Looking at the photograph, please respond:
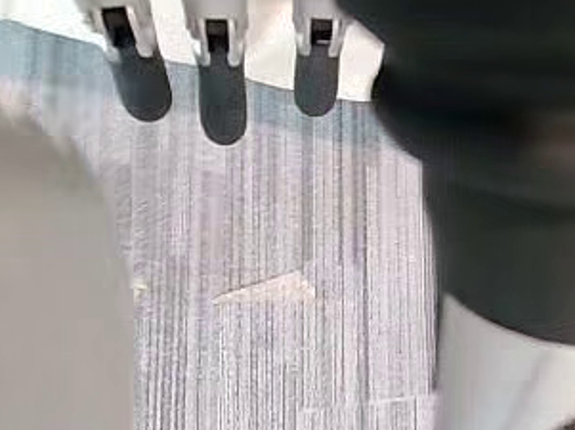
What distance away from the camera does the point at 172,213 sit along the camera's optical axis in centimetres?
61.5

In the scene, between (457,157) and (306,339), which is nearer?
(457,157)

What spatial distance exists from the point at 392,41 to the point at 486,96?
0.034 ft

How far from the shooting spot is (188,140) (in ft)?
2.068

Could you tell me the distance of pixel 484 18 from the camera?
0.163 ft

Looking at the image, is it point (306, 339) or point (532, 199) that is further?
point (306, 339)

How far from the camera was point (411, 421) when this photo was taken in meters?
0.719

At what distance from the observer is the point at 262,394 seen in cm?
63.7

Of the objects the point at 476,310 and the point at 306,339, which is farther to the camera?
the point at 306,339

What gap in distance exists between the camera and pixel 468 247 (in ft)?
0.198

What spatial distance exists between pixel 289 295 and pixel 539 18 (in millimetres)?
627

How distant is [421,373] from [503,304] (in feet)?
2.365

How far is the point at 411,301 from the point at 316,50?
2.061 ft

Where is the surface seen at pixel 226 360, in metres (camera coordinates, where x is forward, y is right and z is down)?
(0.625, -0.067, 0.159)

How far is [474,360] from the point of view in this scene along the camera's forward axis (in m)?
0.064

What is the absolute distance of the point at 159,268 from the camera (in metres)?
0.605

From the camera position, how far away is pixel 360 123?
0.740 m

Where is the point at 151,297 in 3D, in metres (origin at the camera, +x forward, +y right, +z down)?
(0.602, -0.142, 0.086)

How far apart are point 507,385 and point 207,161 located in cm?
59.0

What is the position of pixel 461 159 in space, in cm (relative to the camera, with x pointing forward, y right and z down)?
(5.5, 1.7, -0.5)

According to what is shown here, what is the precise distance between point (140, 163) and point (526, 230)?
58.0 centimetres
